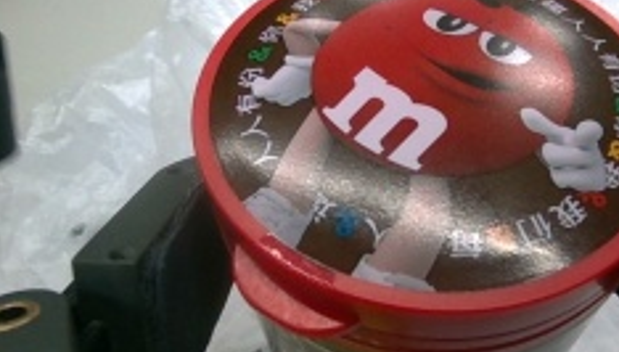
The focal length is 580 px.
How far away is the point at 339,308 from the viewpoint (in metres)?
0.06

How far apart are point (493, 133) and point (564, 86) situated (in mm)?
14

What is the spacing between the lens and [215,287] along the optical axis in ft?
0.30

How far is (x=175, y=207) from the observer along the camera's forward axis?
7.7 centimetres

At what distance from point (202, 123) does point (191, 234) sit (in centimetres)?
1.5

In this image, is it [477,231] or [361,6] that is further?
[361,6]

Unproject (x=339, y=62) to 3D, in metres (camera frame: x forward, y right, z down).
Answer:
(0.081, 0.004, -0.016)

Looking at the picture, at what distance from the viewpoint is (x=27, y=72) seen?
0.24 meters

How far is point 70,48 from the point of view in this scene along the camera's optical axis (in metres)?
0.26

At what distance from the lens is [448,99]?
2.94 inches

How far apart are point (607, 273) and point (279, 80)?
0.161ft

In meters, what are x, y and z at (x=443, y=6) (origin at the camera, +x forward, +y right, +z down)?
(0.085, 0.020, -0.026)

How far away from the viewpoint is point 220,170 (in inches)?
2.91

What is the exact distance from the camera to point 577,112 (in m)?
0.07

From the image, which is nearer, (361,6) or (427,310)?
(427,310)

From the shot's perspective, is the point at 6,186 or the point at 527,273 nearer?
the point at 527,273

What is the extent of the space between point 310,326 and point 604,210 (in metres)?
0.04
